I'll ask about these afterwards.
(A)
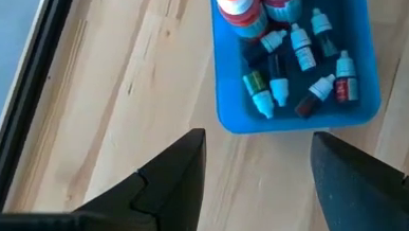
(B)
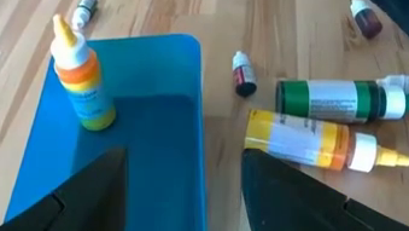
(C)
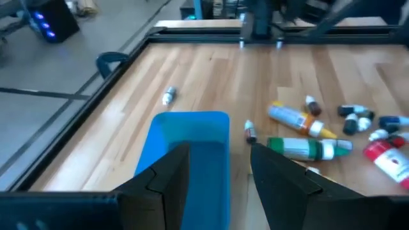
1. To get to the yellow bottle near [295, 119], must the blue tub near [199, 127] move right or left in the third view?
right
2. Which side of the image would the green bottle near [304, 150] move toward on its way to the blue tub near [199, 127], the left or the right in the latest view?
left
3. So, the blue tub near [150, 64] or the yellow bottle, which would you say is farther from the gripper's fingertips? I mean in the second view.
the blue tub
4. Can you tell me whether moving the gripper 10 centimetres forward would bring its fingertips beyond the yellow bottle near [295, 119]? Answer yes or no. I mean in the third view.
no
